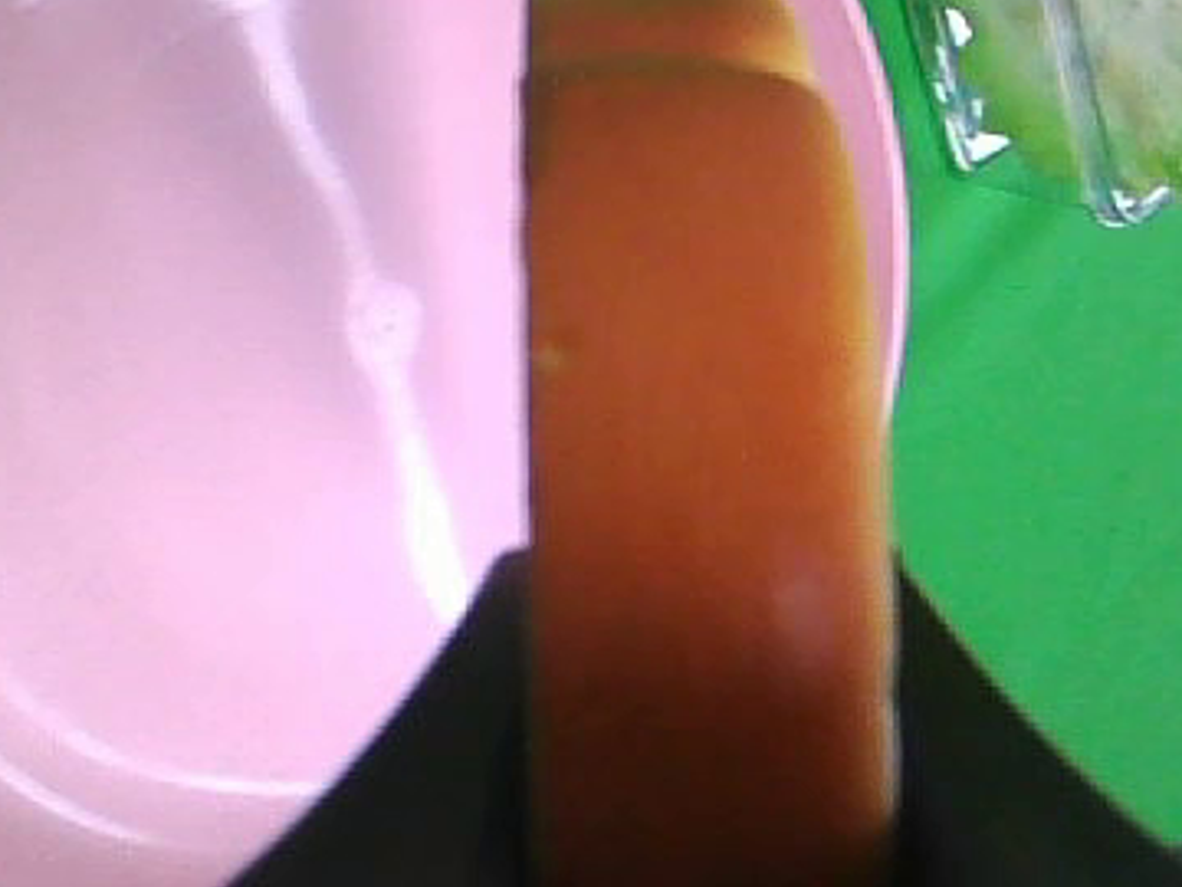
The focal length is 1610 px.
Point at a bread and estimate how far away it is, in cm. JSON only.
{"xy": [707, 474], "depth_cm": 8.0}
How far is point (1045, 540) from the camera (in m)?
0.42
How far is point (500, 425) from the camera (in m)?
0.30
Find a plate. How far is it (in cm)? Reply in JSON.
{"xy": [123, 372], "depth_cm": 25.4}
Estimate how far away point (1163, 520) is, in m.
0.45
